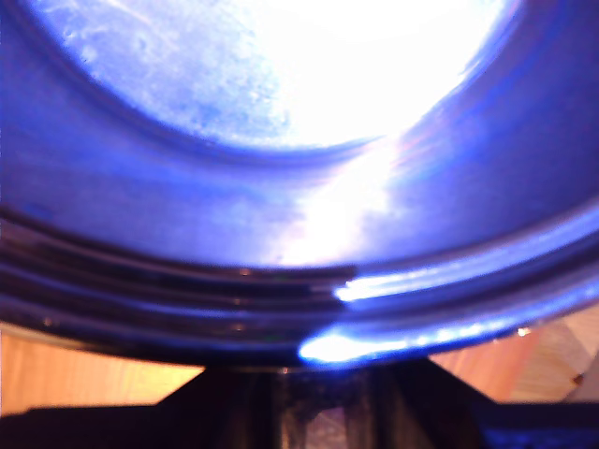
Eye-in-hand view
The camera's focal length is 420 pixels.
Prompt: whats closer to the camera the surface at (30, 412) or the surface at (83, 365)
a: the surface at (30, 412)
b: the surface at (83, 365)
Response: a

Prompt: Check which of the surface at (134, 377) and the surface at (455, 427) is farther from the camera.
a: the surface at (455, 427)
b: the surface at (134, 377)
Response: b

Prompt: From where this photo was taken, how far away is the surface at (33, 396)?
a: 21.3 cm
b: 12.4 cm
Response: a

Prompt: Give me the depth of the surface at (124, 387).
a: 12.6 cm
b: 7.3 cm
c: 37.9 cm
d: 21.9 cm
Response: d

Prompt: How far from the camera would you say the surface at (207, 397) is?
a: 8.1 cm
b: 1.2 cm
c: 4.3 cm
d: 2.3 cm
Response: a

